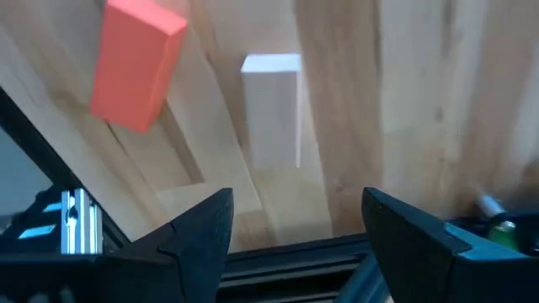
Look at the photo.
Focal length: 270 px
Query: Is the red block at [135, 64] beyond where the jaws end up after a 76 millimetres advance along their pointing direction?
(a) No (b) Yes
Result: a
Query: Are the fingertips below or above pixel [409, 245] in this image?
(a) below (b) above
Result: b
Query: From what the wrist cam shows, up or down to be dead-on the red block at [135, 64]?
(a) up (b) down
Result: a
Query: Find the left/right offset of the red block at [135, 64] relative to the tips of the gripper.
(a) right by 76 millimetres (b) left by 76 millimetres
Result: b
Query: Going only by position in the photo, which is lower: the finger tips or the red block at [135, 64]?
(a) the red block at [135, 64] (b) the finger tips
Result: b
